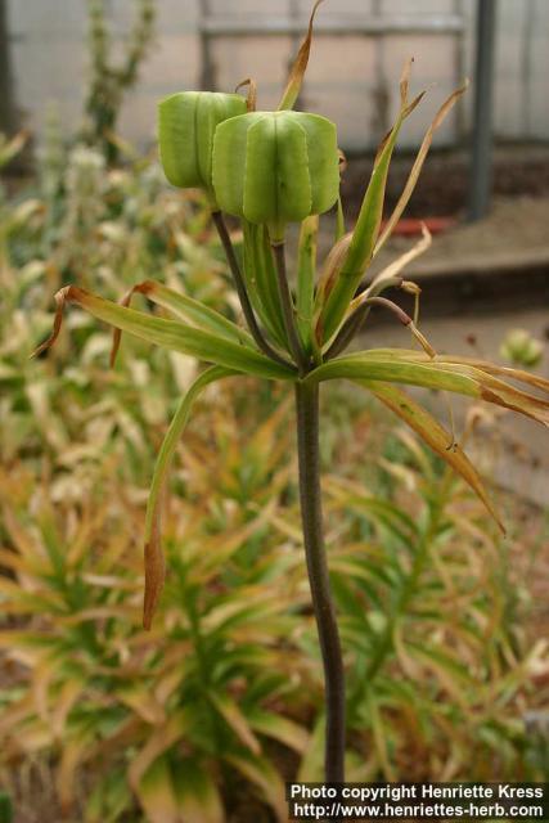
From the lens, the yellowing leaf @ (431, 436) is about 20.2 inches away.
Of the plant stem @ (319, 579) and the ribbed seed capsule @ (275, 167), the camera is closer to the ribbed seed capsule.
Comparing the real dimensions of the dried leaf tip @ (153, 578) and the narrow lance-shaped leaf @ (363, 228), the bigger is the narrow lance-shaped leaf.
Side to side, the width of the ribbed seed capsule @ (275, 167) is about 1.4 inches.
